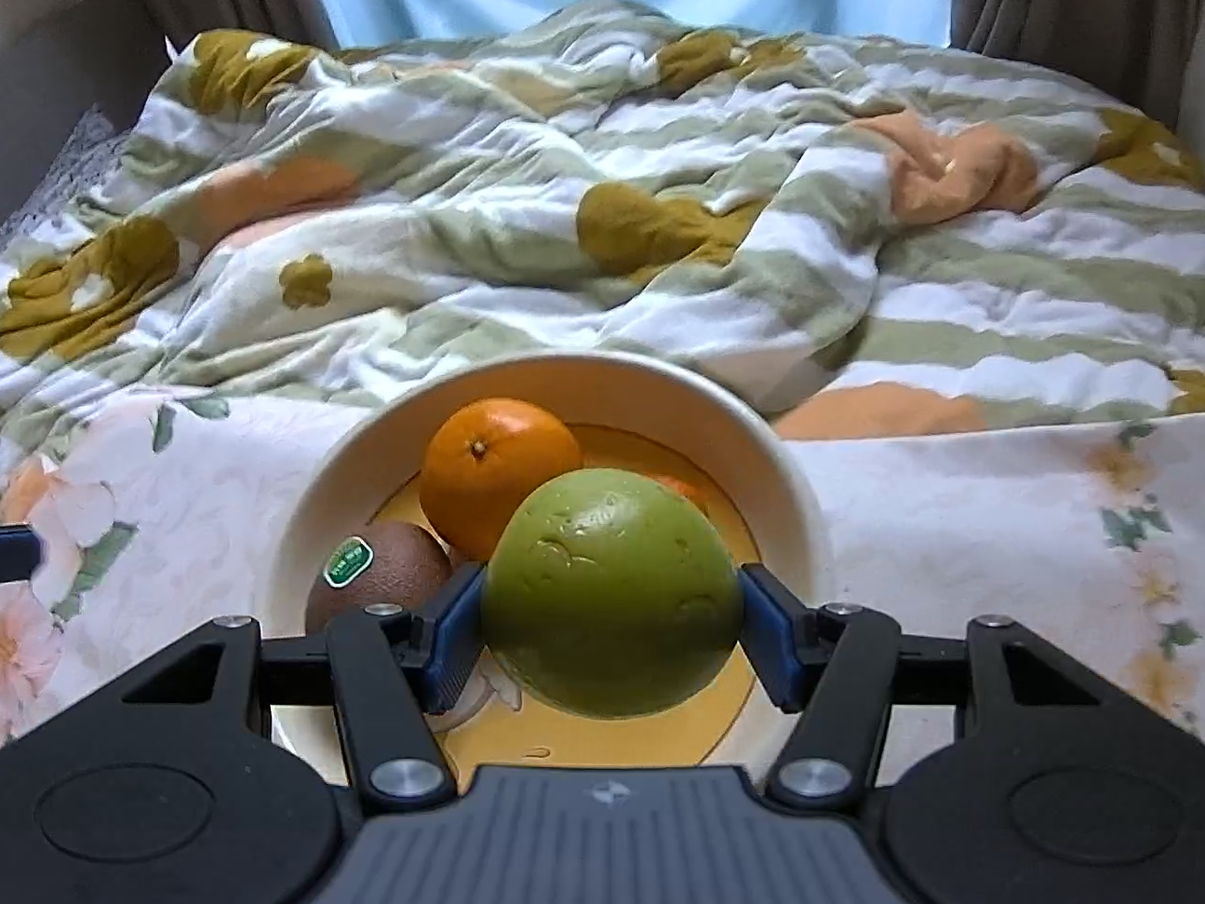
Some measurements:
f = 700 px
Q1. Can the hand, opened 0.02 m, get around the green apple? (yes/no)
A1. No

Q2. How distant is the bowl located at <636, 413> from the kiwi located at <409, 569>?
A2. 0.107 m

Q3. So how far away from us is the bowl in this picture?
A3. 0.269 m

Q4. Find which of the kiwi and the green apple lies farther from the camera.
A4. The kiwi

